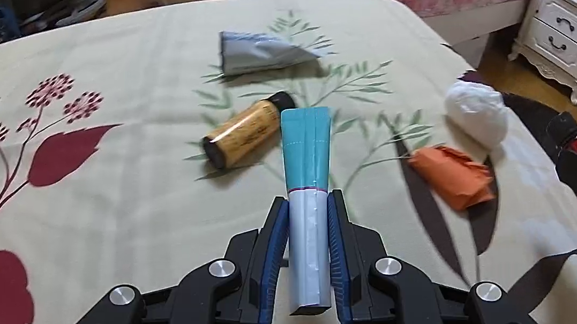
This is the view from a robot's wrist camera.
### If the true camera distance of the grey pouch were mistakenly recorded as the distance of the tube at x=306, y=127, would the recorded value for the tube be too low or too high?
Too high

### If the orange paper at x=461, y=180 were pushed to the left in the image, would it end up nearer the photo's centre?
Yes

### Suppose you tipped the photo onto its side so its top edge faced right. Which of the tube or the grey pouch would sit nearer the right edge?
The grey pouch

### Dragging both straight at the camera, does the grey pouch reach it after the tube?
Yes

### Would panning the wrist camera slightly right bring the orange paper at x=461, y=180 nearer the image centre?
Yes

